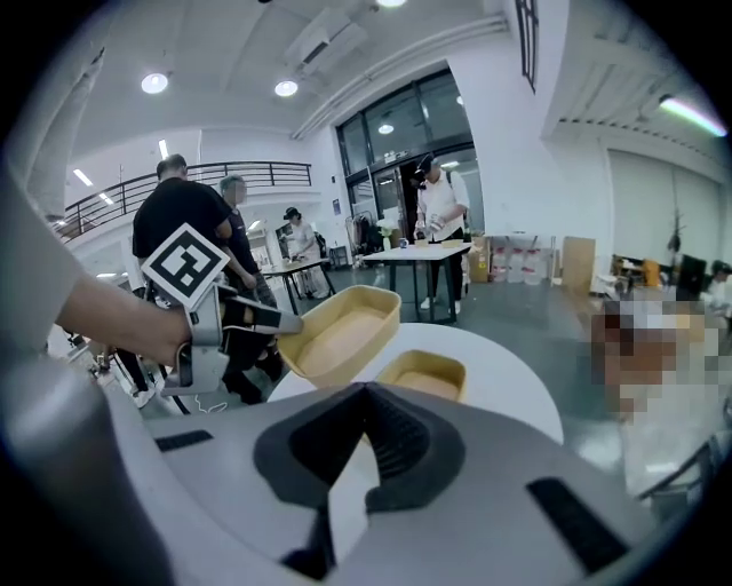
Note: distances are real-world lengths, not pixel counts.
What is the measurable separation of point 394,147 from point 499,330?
428.3 cm

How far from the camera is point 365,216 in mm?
4070

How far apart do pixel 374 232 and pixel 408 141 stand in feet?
7.492

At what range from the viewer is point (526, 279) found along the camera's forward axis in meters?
2.041

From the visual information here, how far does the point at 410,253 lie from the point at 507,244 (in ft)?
7.010

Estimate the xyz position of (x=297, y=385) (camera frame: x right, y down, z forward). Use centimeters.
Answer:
(-15.0, 18.9, 32.9)

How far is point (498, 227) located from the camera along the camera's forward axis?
2.434 metres

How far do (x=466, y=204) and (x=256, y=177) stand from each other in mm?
4904

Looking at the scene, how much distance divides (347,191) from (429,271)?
4294 millimetres

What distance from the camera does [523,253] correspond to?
6.598 ft

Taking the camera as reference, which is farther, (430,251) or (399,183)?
(399,183)

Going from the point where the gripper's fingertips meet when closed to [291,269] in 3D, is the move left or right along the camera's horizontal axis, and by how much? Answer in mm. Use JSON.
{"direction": "left", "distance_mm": 823}

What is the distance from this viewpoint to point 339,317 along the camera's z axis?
0.281 meters

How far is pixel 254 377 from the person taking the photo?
1.321 m

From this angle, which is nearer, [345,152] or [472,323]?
[472,323]

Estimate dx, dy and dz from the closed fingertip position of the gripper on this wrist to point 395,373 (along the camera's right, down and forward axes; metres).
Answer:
(0.053, 0.077, 0.168)

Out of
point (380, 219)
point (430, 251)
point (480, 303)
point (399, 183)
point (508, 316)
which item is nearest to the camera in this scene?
point (430, 251)

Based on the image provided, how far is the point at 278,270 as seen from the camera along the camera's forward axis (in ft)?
6.054

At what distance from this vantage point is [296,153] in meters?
4.074

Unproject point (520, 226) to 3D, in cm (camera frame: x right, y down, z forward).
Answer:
(254.2, -117.7, 218.5)

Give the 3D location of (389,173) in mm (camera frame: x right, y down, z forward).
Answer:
(499, -2888, 3510)

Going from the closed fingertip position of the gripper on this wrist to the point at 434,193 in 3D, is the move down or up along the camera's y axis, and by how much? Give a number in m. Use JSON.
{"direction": "up", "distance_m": 1.034}

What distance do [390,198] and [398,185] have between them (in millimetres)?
362

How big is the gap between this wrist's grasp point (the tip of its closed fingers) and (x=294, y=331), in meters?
0.127

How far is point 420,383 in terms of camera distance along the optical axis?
261mm

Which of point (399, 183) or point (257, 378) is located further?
point (399, 183)

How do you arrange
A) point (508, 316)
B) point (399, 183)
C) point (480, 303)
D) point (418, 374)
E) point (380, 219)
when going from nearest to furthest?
point (418, 374)
point (508, 316)
point (480, 303)
point (399, 183)
point (380, 219)
